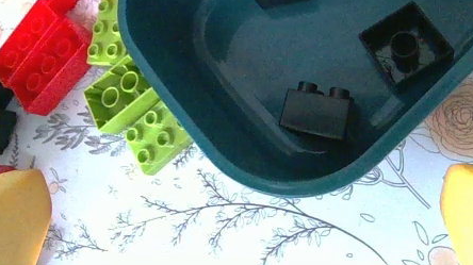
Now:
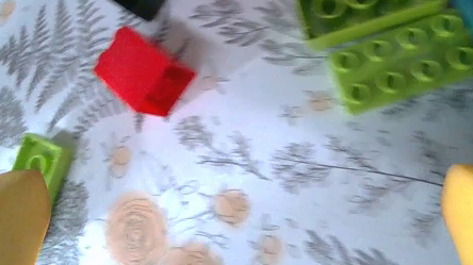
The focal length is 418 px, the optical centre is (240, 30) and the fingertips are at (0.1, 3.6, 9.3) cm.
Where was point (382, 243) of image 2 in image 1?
out of view
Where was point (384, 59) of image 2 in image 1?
[155, 123]
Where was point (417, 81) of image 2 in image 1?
[177, 132]
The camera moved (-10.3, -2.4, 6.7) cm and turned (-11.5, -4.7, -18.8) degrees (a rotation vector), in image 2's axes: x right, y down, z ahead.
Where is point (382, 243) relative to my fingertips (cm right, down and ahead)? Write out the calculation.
In image 1: out of view, so can't triangulate
Depth by eye ≈ 18.2 cm
Right of the camera ≈ 6.3 cm
Down from the camera ≈ 9.4 cm
Offset = (right, down, depth) - fingertips = (6.3, 9.4, 18.2) - (0.1, 3.6, 9.3) = (6.2, 5.8, 8.9) cm
If I closed now, would that point be between the fingertips? no
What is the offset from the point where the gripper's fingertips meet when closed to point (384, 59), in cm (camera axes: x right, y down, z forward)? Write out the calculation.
In image 1: (155, 123)
Lens distortion: small
With the camera's turn undone = (155, 123) rotated by (11.5, 4.7, 18.8) degrees = (180, 13)
Disparity in x = 180 - 384 = -204 px
Pixels from centre = 180 - 240 = -60 px
Depth = (focal length · move right - pixels from centre · move ahead) / disparity = (418 · (-10.3) - (-60) · 6.7) / (-204) = (-4305.4 - (-402)) / (-204) = -3903.4 / (-204) = 19.1 cm
Right of the camera = (x - centre x) · depth / focal length = (384 - 240) · 19.1 / 418 = 6.6 cm
Down from the camera = (y - centre y) · depth / focal length = (59 - 30) · 19.1 / 418 = 1.3 cm
Offset = (right, down, depth) - fingertips = (6.6, 1.3, 19.1) - (0.1, 3.6, 9.3) = (6.5, -2.3, 9.8) cm
If I closed now, would that point be between the fingertips? no
